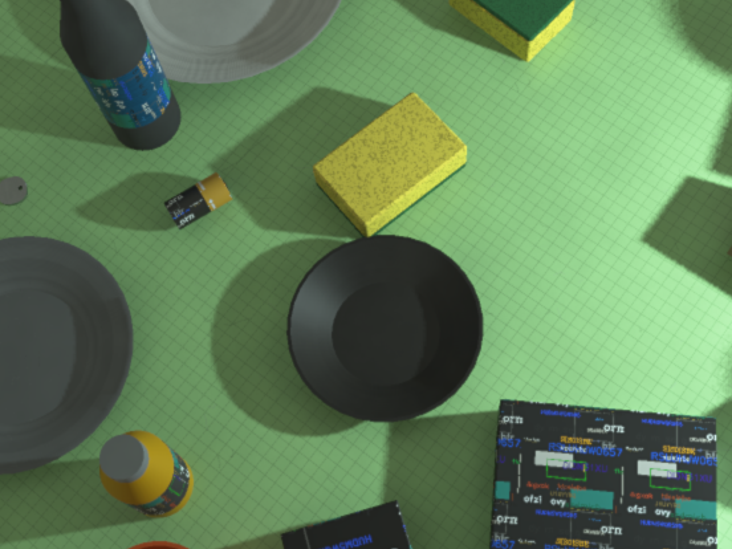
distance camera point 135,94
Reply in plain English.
82.3 centimeters or so.
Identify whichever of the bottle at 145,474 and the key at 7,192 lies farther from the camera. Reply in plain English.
I think the key.
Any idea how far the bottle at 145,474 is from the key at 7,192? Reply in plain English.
They're about 31.2 centimeters apart.
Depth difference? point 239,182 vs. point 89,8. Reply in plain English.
Roughly 14.9 centimeters.
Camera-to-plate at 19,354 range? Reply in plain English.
I'd say 84.0 centimeters.
